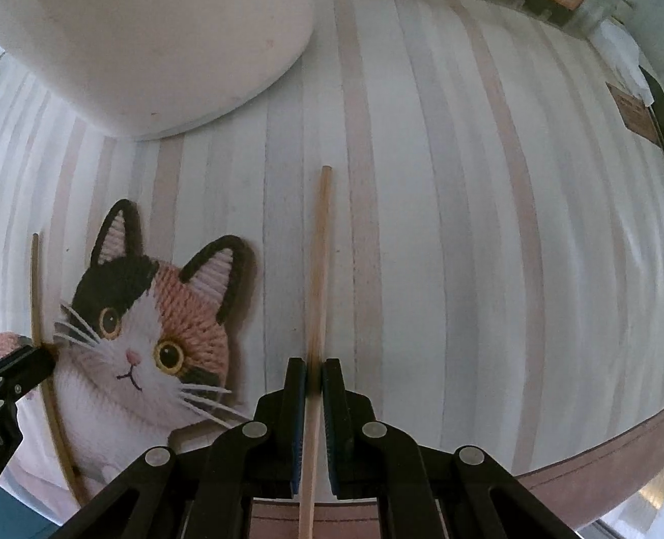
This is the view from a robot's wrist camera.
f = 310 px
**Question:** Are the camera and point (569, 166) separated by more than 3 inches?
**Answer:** Yes

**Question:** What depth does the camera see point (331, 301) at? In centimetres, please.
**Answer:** Around 13.1 centimetres

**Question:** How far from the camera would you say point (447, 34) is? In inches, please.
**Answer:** Around 5.9 inches

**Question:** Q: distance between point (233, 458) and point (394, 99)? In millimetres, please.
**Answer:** Around 165 millimetres

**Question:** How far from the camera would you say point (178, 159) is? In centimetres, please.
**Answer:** Around 13.9 centimetres

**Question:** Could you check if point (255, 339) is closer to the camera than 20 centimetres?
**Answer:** Yes

